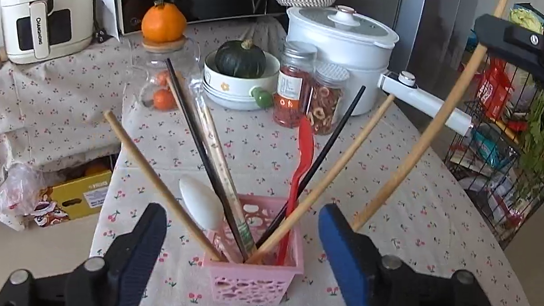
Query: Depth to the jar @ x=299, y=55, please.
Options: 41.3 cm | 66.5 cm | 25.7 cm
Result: 41.3 cm
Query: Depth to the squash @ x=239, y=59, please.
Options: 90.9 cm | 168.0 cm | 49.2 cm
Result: 49.2 cm
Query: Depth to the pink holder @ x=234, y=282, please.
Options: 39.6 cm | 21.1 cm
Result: 21.1 cm
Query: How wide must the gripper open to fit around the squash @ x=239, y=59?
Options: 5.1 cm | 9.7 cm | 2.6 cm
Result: 9.7 cm
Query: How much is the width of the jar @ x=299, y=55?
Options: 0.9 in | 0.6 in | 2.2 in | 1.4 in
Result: 2.2 in
